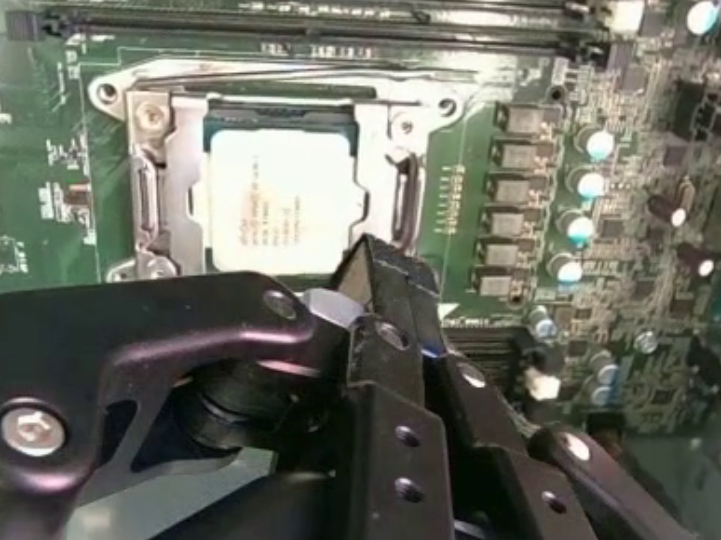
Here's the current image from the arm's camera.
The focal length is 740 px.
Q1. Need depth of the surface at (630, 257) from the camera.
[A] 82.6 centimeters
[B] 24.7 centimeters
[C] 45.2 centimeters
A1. [B] 24.7 centimeters

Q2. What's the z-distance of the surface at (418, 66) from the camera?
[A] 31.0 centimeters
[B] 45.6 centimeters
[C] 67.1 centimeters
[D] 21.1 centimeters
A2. [D] 21.1 centimeters

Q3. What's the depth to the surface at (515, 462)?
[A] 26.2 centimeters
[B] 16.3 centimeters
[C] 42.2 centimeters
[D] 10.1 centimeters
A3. [D] 10.1 centimeters

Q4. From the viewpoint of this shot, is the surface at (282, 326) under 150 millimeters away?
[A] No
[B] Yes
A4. [B] Yes

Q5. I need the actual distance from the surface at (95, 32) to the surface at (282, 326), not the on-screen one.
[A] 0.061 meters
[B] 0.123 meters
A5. [B] 0.123 meters

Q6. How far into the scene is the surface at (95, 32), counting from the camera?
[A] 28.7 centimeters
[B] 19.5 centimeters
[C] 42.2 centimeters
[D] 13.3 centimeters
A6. [B] 19.5 centimeters

